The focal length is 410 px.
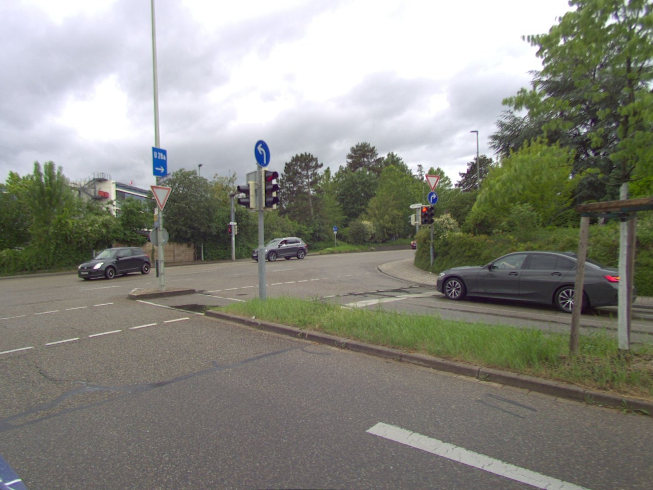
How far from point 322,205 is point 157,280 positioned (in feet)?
171

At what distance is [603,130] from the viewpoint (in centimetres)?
483

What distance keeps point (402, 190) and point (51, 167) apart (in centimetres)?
4186

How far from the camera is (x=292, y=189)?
61501mm

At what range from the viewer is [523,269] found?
10.7 meters

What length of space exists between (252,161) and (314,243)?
4809 centimetres

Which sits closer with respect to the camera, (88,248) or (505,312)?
(505,312)

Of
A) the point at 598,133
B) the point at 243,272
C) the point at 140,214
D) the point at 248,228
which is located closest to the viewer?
the point at 598,133

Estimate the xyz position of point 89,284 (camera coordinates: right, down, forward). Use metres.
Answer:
(-11.45, 1.85, 19.09)

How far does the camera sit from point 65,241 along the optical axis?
2999 cm

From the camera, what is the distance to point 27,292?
16.4m

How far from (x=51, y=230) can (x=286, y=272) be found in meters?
18.8

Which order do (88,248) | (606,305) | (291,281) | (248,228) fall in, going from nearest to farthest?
(606,305)
(291,281)
(88,248)
(248,228)

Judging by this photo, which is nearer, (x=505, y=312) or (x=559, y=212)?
(x=505, y=312)

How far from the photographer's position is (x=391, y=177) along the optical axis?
57123 mm

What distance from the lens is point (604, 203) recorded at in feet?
15.0

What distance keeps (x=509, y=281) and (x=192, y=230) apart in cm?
3081

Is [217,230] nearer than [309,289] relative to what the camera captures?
No

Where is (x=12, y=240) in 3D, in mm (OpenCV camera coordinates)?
(-24955, -355, 30985)

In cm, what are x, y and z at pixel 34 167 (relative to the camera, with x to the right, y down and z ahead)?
(-2123, -548, 2842)

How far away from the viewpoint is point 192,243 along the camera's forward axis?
3644 cm

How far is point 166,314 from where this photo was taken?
9.53m

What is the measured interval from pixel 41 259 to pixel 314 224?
34101mm
